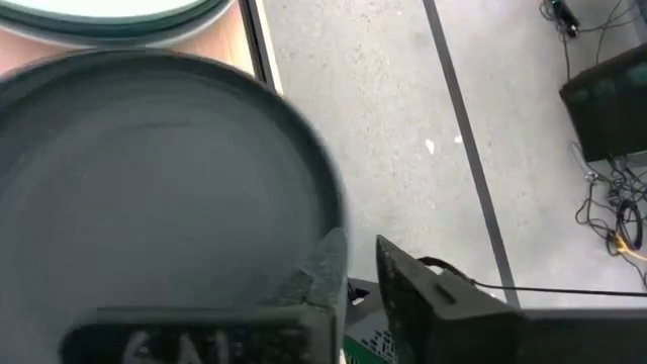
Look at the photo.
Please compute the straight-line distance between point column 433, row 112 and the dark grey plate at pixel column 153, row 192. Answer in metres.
Between point column 433, row 112 and the dark grey plate at pixel column 153, row 192, the distance is 1.40 meters.
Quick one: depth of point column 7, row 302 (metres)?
The scene depth at point column 7, row 302 is 0.17 meters.
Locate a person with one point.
The camera can't see the person from here.
